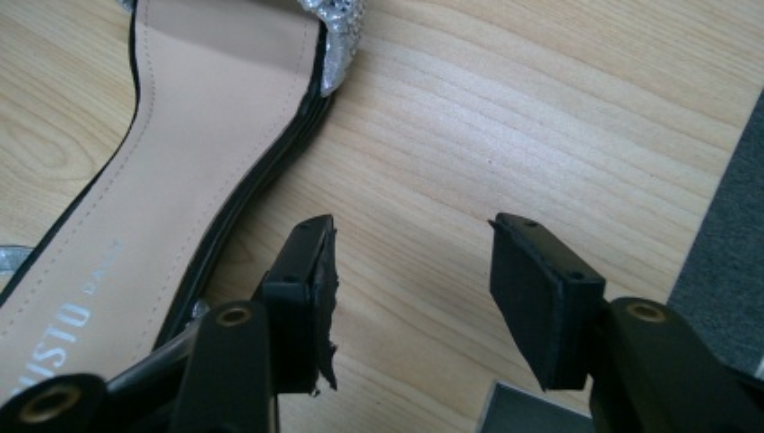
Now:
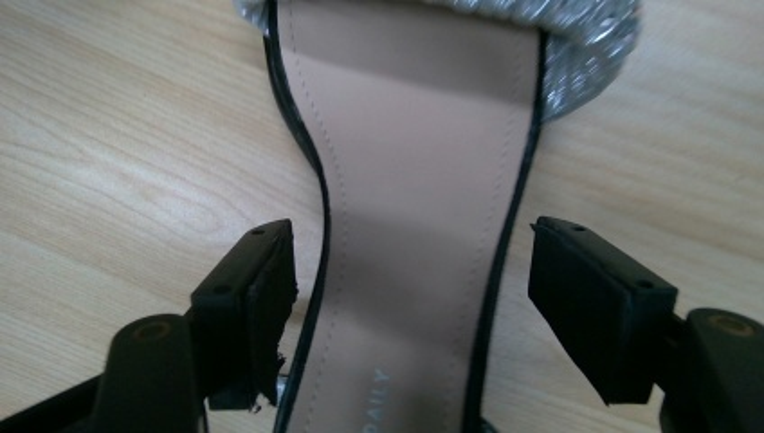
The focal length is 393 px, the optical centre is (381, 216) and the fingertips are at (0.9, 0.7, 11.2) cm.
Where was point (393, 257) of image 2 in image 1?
[170, 161]
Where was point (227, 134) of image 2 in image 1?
[92, 90]
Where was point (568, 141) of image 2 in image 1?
[358, 120]
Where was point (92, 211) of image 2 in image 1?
out of view
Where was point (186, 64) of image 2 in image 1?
[75, 36]
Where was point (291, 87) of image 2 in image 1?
[136, 48]
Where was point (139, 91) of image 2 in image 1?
[31, 51]
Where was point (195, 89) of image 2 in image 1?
[77, 55]
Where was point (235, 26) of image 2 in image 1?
[118, 13]
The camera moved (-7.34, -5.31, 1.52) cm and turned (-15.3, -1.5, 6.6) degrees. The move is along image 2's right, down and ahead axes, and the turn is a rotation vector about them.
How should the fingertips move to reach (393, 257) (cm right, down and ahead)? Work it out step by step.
In image 1: (170, 161)
Lens distortion: small
Corrected for the turn = (170, 161) rotated by (15.3, 1.5, -6.6) degrees = (158, 75)
Parallax in x = 158 − 393 = -235 px
Pixels from centre = 158 − 381 = -223 px
Depth = (focal length × move right − pixels from centre × move ahead) / parallax = (393 × (-7.34) − (-223) × 1.52) / (-235) = (-2884.62 − (-338.96)) / (-235) = -2545.66 / (-235) = 10.8 cm
Right of the camera = (x − centre x) × depth / focal length = (393 − 381) × 10.8 / 393 = 0.3 cm
Down from the camera = (y − centre y) × depth / focal length = (257 − 216) × 10.8 / 393 = 1.1 cm
Offset = (right, down, depth) − fingertips = (0.3, 1.1, 10.8) − (0.9, 0.7, 11.2) = (-0.6, 0.4, -0.4) cm
Would closing now pinch that exact spot? yes
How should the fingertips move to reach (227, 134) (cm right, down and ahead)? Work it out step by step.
In image 1: (92, 90)
Lens distortion: small
Corrected for the turn = (92, 90) rotated by (15.3, 1.5, -6.6) degrees = (54, 4)
Parallax in x = 54 − 227 = -173 px
Pixels from centre = 54 − 381 = -327 px
Depth = (focal length × move right − pixels from centre × move ahead) / parallax = (393 × (-7.34) − (-327) × 1.52) / (-173) = (-2884.62 − (-497.04)) / (-173) = -2387.58 / (-173) = 13.8 cm
Right of the camera = (x − centre x) × depth / focal length = (227 − 381) × 13.8 / 393 = -5.4 cm
Down from the camera = (y − centre y) × depth / focal length = (134 − 216) × 13.8 / 393 = -2.9 cm
Offset = (right, down, depth) − fingertips = (-5.4, -2.9, 13.8) − (0.9, 0.7, 11.2) = (-6.3, -3.6, 2.6) cm
Would closing now pinch that exact spot? no
